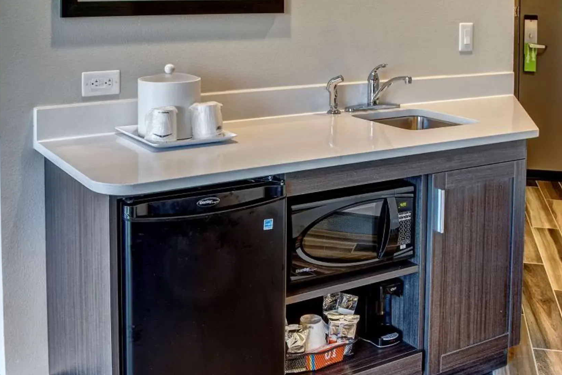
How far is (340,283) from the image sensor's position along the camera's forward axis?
2497 millimetres

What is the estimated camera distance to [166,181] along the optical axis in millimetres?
2012

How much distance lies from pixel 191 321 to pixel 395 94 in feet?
4.69

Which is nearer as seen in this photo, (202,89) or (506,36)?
(202,89)

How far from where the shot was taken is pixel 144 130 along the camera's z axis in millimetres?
2429

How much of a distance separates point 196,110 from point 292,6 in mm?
642

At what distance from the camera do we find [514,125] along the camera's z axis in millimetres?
2860

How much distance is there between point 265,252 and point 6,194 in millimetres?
813

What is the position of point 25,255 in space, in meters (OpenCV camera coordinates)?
(-0.75, 0.20, 2.54)

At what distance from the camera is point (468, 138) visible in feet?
8.57

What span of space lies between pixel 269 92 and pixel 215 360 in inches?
40.9

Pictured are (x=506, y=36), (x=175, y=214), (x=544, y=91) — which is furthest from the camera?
(x=544, y=91)

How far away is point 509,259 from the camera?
2883 mm

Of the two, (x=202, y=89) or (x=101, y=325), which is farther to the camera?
(x=202, y=89)

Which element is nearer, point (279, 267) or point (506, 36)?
point (279, 267)

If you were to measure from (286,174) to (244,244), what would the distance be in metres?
0.24

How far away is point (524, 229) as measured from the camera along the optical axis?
307cm

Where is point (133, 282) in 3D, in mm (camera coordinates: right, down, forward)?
(-340, 217, 1992)

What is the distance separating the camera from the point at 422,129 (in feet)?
10.1

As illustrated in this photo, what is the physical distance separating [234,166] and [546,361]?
1.55 meters

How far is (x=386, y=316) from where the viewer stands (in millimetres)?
2822

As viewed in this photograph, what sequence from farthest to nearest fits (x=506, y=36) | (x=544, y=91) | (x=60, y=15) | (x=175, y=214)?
1. (x=544, y=91)
2. (x=506, y=36)
3. (x=60, y=15)
4. (x=175, y=214)

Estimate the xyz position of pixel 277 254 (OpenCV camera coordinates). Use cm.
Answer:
(-1, 17, 222)
